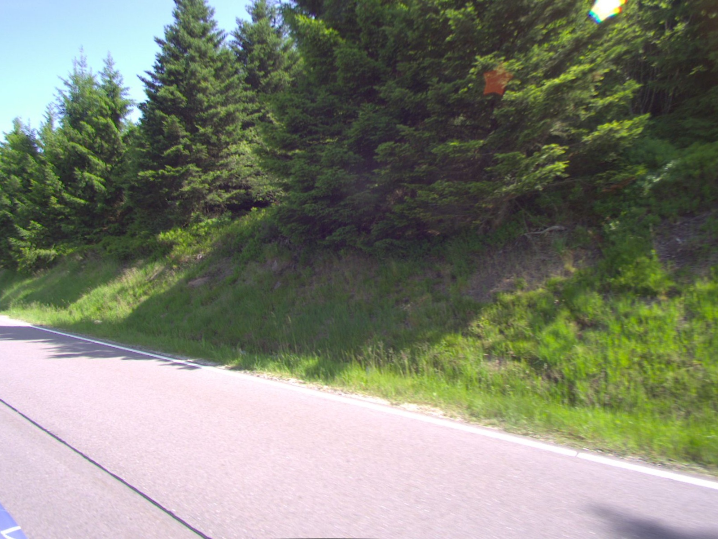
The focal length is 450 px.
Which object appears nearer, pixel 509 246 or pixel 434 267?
pixel 509 246

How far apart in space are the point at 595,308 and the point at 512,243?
2.24 meters

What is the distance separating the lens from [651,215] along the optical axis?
25.4 feet

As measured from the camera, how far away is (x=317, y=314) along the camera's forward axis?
1002 centimetres

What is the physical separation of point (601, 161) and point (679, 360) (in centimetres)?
446

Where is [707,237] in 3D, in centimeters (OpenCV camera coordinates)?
(522, -47, 709)

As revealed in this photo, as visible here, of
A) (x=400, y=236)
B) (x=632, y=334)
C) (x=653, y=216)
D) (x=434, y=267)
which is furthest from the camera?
(x=400, y=236)

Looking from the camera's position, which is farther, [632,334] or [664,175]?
[664,175]

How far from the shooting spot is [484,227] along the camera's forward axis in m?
9.09

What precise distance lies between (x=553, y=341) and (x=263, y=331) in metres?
6.16

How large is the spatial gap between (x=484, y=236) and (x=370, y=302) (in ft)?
8.82

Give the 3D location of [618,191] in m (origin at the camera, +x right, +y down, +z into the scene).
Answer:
(4.62, -1.36, 8.33)

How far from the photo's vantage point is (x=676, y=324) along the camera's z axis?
6.19 meters

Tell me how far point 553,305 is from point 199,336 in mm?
8423

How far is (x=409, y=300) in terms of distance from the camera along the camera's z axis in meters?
9.25

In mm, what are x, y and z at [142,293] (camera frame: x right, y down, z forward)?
(-8218, 890, 16504)

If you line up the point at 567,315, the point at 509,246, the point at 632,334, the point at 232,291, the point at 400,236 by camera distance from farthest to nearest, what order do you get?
the point at 232,291
the point at 400,236
the point at 509,246
the point at 567,315
the point at 632,334

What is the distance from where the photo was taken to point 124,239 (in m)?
25.8

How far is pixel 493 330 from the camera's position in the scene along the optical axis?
7.47m

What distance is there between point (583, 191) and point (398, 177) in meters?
3.62

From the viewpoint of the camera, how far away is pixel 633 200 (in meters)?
8.14

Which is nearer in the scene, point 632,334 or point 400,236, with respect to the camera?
point 632,334

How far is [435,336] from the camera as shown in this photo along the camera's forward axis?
7.84m
